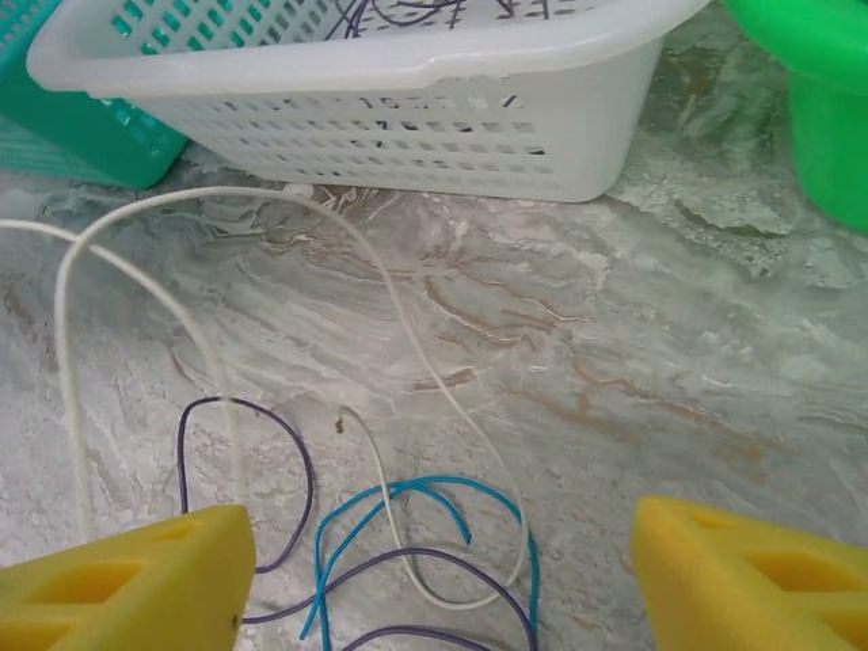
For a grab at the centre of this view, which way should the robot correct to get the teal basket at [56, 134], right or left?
Left
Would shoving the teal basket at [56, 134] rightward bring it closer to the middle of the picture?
Yes
